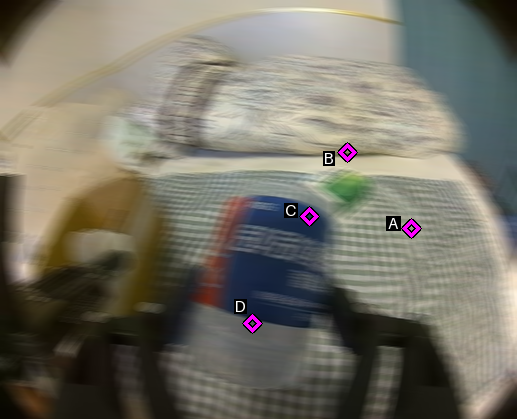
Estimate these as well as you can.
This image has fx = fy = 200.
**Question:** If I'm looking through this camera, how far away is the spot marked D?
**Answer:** 6.7 cm

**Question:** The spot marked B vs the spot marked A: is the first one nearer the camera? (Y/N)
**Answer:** N

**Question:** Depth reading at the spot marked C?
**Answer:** 8.9 cm

